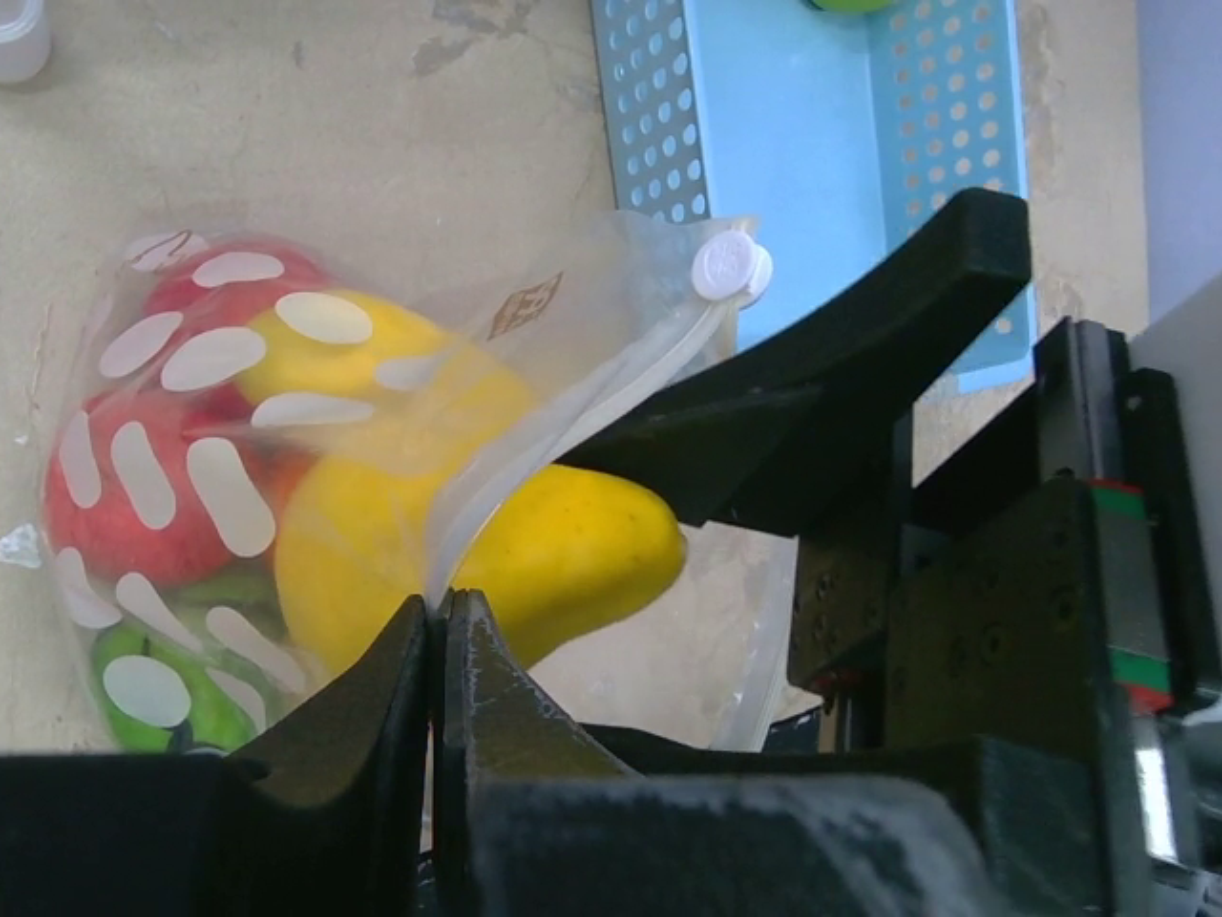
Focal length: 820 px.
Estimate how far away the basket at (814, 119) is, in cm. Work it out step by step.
True span: about 21.8 cm
Edges: (615, 174), (1024, 174)
Span in the image = 1024 - 615 = 409 px
Distance from the camera = focal length * true span / span in the image = 820 * 21.8 / 409 = 43.7 cm
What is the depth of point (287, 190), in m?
0.354
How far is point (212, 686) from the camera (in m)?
0.235
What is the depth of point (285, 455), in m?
0.206
